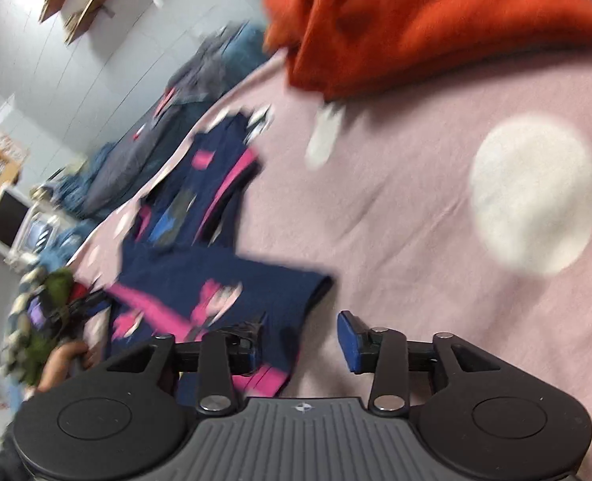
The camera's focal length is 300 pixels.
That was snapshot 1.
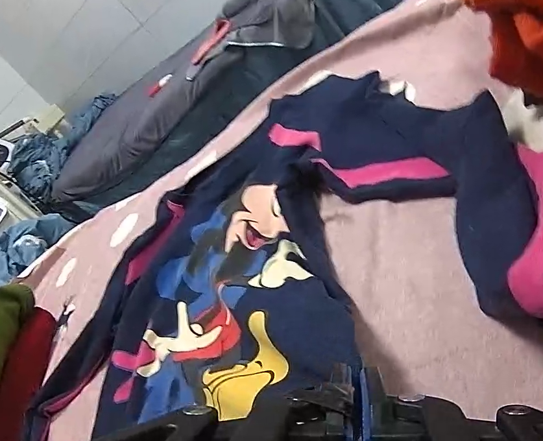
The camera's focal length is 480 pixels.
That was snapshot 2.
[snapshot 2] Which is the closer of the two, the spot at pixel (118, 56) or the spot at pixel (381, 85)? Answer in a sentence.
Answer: That would be the spot at pixel (381, 85).
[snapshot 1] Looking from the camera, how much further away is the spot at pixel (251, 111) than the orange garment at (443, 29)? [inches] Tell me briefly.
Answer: About 13.0 inches.
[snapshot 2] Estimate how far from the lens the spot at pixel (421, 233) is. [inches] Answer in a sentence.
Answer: I'd estimate 10.8 inches.
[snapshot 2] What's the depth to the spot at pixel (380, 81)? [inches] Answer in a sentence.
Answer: It's about 17.5 inches away.
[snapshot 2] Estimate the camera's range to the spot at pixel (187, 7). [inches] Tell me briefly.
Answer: Close to 74.3 inches.
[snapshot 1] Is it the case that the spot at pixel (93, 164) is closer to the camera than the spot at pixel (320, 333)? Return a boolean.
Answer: False
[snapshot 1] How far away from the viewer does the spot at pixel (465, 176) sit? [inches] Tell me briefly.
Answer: Looks like 4.8 inches.
